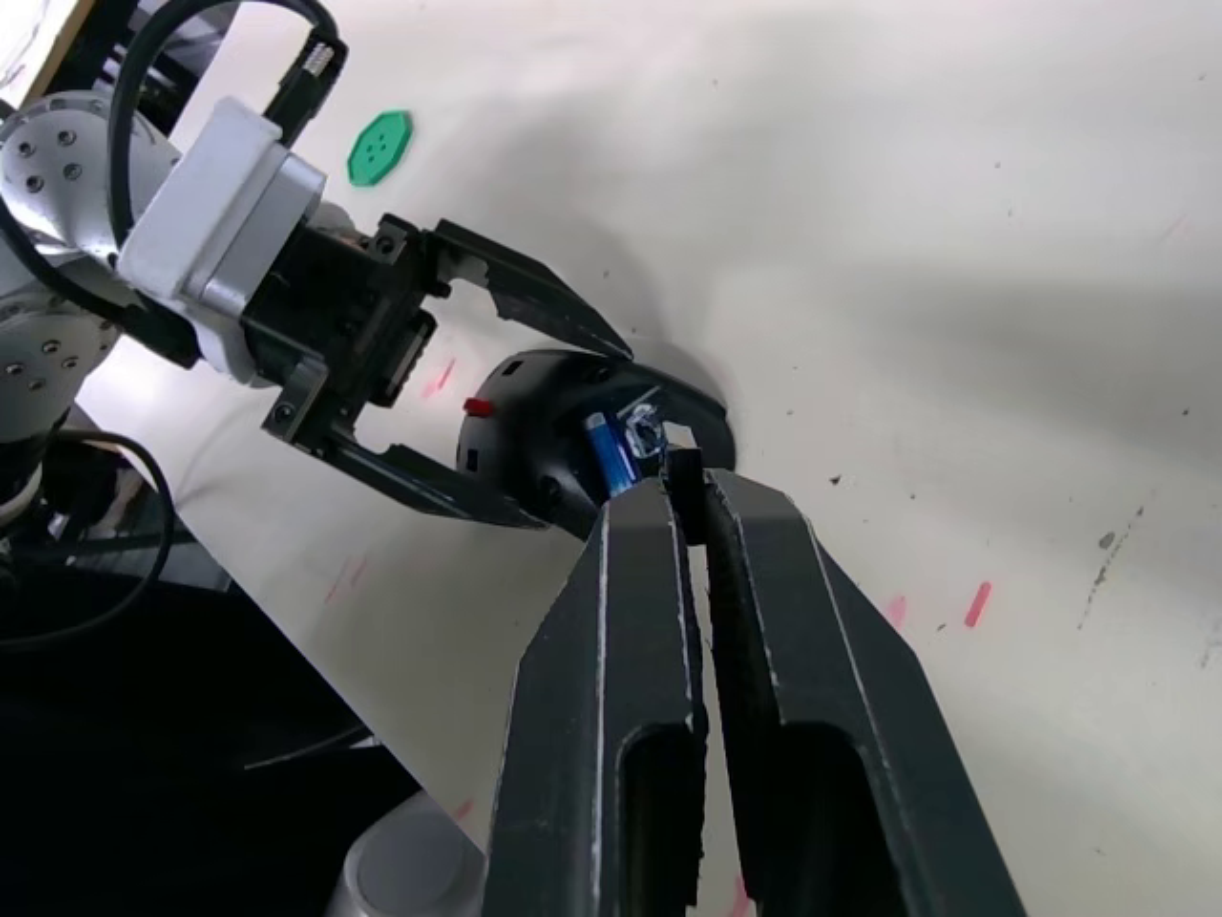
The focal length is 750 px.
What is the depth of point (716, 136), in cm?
27.7
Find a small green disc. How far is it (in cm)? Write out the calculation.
Pixel: (380, 144)
Opposite edges: (359, 188), (398, 110)
Apparent span = √((398 - 359)² + (188 - 110)²) = 87 px
Actual span ≈ 5.0 cm
Depth = focal length × actual span / apparent span = 750 × 5.0 / 87 = 43.1 cm
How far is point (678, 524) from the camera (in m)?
0.08
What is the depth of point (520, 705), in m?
0.06
